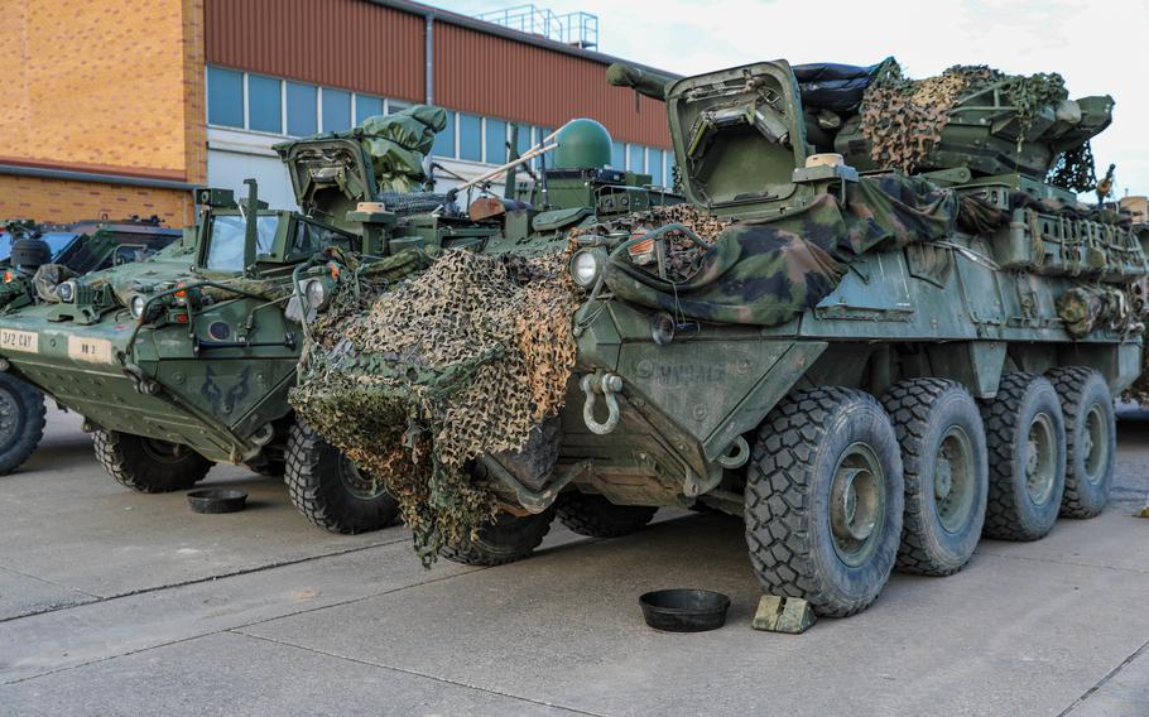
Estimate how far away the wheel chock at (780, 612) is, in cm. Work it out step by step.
Edge pixels: (755, 611), (816, 618)
Physical size: about 27.1 cm
Size in the image = sqrt((816 - 755)^2 + (618 - 611)^2) = 61 px
Focal length: about 1230 px
Distance from the camera = focal length * physical size / size in the image = 1230 * 27.1 / 61 = 546.4 cm
